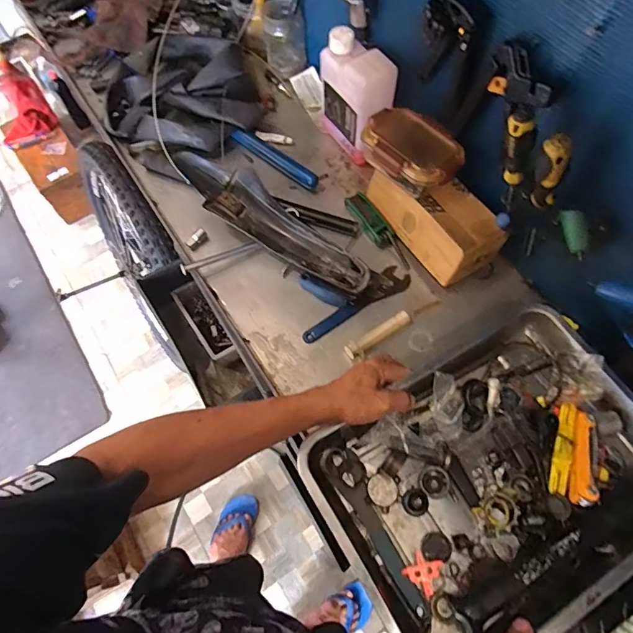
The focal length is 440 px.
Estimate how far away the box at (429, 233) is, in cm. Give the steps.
Edge pixels: (375, 170), (469, 276)
Physical size across the line of sight ≈ 22.5 cm
Apparent size = √((469 − 375)² + (276 − 170)²) = 142 px
Distance = focal length × physical size ÷ apparent size = 440 × 22.5 ÷ 142 = 69.7 cm
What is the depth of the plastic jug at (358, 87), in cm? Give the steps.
Edge pixels: (353, 30), (354, 162)
Physical size across the line of sight ≈ 21.9 cm
Apparent size = √((354 − 353)² + (162 − 30)²) = 132 px
Distance = focal length × physical size ÷ apparent size = 440 × 21.9 ÷ 132 = 73.0 cm
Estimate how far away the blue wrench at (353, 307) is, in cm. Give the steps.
Edge pixels: (302, 337), (410, 274)
Physical size across the line of sight ≈ 19.3 cm
Apparent size = √((410 − 302)² + (337 − 274)²) = 125 px
Distance = focal length × physical size ÷ apparent size = 440 × 19.3 ÷ 125 = 67.9 cm
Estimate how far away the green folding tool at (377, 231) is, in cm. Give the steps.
Edge pixels: (348, 197), (410, 269)
Physical size across the line of sight ≈ 15.7 cm
Apparent size = √((410 − 348)² + (269 − 197)²) = 95 px
Distance = focal length × physical size ÷ apparent size = 440 × 15.7 ÷ 95 = 72.7 cm
